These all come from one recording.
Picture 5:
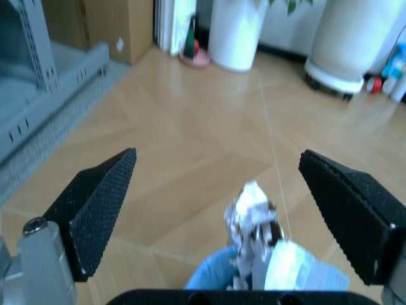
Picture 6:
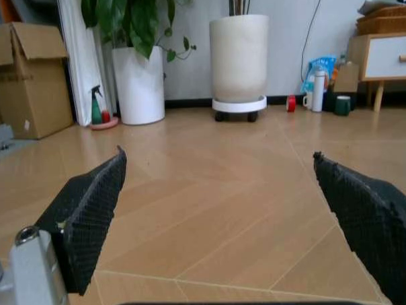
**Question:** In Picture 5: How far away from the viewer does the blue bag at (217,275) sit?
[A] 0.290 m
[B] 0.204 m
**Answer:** A

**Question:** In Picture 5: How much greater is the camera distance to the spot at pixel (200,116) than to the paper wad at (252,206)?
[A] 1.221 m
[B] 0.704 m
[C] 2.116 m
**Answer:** B

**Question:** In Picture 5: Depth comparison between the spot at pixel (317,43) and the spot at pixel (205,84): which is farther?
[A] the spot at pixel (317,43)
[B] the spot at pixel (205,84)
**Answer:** A

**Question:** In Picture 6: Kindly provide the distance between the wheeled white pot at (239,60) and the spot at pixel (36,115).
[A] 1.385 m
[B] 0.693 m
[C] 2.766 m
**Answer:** A

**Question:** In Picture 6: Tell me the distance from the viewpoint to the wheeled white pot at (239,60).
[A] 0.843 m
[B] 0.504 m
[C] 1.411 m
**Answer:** C

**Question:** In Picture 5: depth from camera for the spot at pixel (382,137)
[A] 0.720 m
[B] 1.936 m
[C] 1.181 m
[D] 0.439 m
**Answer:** C

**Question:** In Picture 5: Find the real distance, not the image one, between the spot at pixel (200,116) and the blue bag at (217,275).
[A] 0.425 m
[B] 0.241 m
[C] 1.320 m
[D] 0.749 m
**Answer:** D

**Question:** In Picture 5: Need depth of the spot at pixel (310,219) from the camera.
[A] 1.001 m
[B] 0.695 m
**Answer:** B

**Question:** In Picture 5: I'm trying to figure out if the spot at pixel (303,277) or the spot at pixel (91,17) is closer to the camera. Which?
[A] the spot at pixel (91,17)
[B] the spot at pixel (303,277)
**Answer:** B

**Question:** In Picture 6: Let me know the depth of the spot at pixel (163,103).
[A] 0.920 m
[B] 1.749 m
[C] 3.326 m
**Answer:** B

